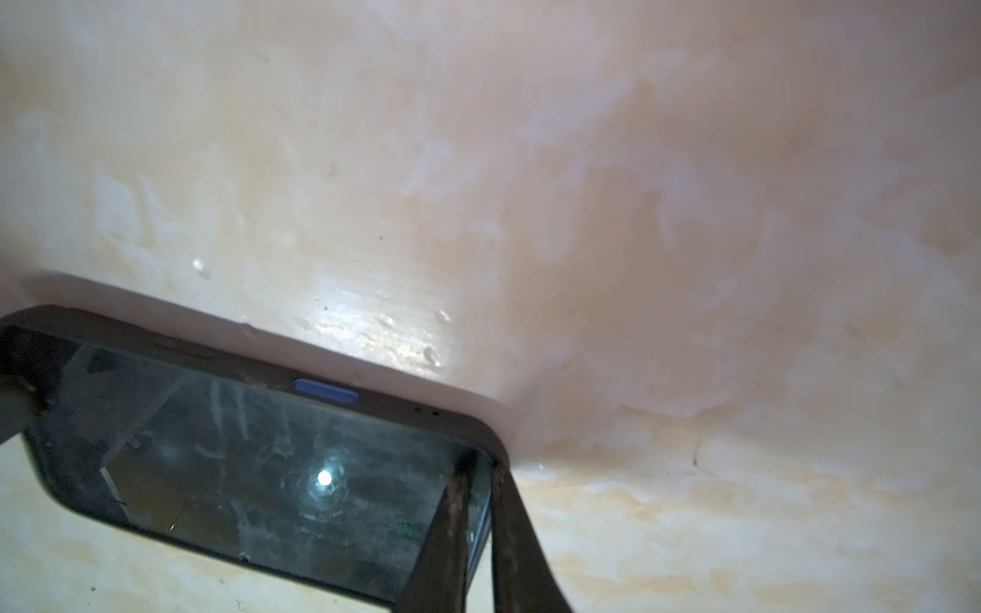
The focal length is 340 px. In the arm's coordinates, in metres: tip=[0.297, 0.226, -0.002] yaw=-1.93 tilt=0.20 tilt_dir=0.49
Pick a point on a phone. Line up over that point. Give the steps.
Phone: pixel (284, 471)
Going straight down, the gripper lands at: (472, 486)
Gap right in the image ≈ -0.053 m
Gap up in the image ≈ 0.001 m
Image right, in the arm's axes = (cos(yaw), sin(yaw)) = (cos(-1.93), sin(-1.93)) = (-0.352, -0.936)
Image up, in the arm's axes = (-sin(yaw), cos(yaw)) = (0.936, -0.352)
Move = gap right * image right + gap up * image up = -0.053 * (-0.352, -0.936) + 0.001 * (0.936, -0.352) = (0.020, 0.049) m
Target = tip + move = (0.297, 0.226) + (0.020, 0.049) = (0.317, 0.275) m
Distance to move = sqrt(0.020^2 + 0.049^2) = 0.053 m
Lined up already (within 0.02 m)? 0.053 >= 0.02, so no
